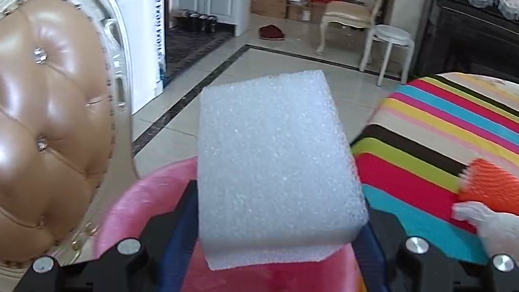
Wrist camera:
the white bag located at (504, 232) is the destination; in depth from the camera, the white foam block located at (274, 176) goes farther
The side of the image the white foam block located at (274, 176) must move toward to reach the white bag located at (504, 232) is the right.
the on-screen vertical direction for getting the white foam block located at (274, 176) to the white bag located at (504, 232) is down
